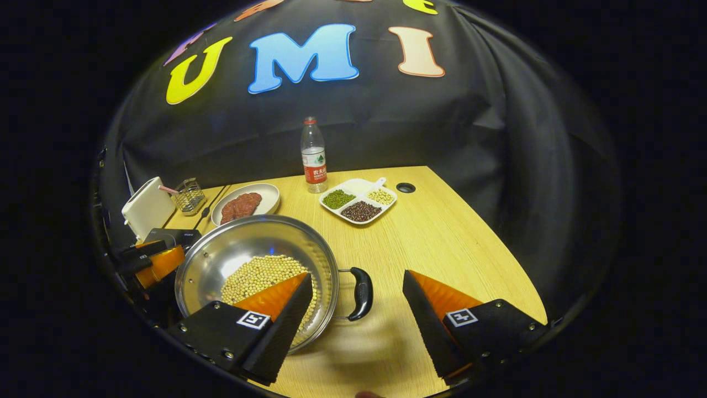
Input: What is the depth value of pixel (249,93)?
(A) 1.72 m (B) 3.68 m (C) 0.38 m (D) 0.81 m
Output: C
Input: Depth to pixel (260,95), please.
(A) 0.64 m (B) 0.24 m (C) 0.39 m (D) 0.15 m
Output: C
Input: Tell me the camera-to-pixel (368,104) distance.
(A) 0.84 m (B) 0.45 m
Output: B
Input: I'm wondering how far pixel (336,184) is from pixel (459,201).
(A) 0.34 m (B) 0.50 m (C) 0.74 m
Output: A
